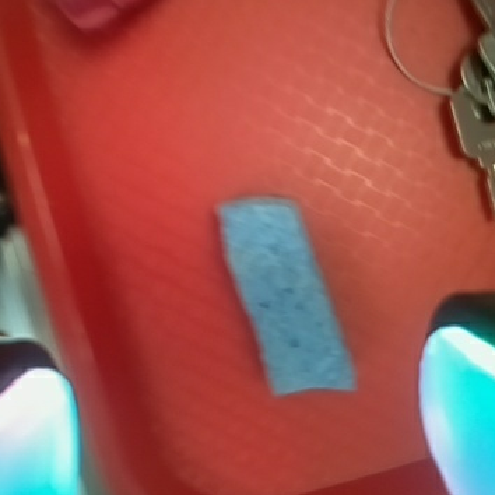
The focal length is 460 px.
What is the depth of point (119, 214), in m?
0.172
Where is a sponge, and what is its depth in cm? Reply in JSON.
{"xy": [285, 295], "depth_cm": 15.0}
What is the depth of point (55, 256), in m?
0.162
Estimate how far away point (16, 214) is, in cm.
16.6
